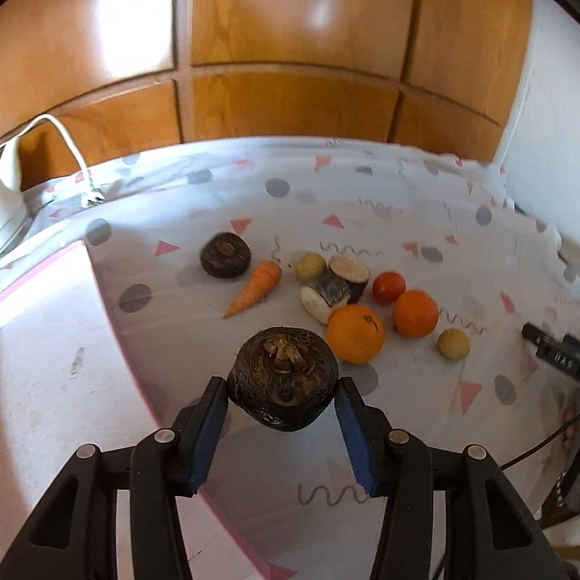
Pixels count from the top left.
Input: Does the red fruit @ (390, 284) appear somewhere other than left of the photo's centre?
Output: yes
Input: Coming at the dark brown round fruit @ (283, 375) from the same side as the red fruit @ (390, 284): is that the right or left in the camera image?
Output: right
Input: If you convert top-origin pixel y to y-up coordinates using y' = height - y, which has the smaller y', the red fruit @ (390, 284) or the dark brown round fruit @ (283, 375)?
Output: the dark brown round fruit
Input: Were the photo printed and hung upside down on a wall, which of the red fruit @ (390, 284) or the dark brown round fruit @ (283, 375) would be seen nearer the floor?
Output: the red fruit
